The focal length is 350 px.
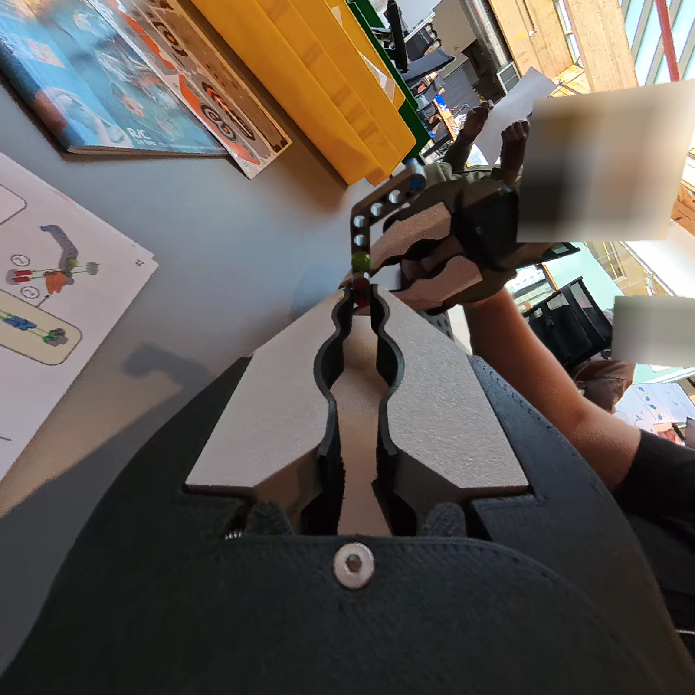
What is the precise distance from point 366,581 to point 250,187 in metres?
0.283

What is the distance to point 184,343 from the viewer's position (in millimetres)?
173

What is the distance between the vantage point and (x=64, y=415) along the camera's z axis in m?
0.127

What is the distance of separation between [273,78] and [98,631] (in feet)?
1.501

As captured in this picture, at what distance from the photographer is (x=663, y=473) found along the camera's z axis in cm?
36.1

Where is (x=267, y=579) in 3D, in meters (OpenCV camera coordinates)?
(-0.011, 0.032, 0.052)

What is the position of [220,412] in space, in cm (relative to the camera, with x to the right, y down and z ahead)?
(-2.8, 1.4, 8.2)

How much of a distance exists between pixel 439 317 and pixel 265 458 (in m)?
0.385

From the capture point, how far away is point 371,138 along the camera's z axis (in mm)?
396

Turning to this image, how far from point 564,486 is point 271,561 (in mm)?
52

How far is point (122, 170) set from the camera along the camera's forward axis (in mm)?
185

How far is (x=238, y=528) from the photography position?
0.210 feet

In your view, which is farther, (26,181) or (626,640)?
(26,181)

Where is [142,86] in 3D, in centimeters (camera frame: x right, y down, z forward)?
(-13.1, -16.9, 22.0)

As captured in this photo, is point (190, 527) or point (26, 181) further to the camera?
point (26, 181)

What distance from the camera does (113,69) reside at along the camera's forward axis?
20.4 cm

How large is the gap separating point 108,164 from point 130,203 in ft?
0.077

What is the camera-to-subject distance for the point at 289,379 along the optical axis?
90 millimetres

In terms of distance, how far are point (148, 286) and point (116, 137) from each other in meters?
0.088

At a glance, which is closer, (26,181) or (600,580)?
(600,580)

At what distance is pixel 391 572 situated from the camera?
5.2cm
